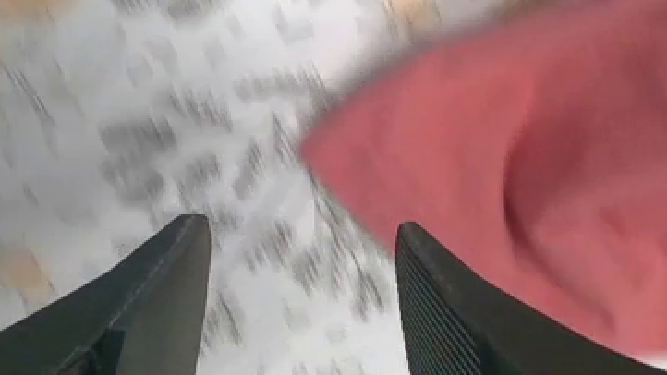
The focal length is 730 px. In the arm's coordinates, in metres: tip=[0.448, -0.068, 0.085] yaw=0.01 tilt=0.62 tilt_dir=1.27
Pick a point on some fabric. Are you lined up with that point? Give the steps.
Fabric: at (664, 157)
Spot straight below the gripper: (251, 144)
Gap right in the picture ≈ 0.113 m
Gap up in the picture ≈ -0.001 m
Picture right, in the arm's axes = (cos(yaw), sin(yaw)) = (cos(0.01), sin(0.01)) = (1.000, 0.010)
Picture up, in the arm's axes = (-sin(yaw), cos(yaw)) = (-0.010, 1.000)
Move = gap right * picture right + gap up * picture up = 0.113 * (1.000, 0.010) + (-0.001) * (-0.010, 1.000) = (0.113, 0.000) m
Goal = tip + move = (0.448, -0.068) + (0.113, 0.000) = (0.561, -0.068) m
Distance to move = sqrt(0.113^2 + 0.000^2) = 0.113 m
Lined up (within 0.02 m)? 0.113 >= 0.02, so no
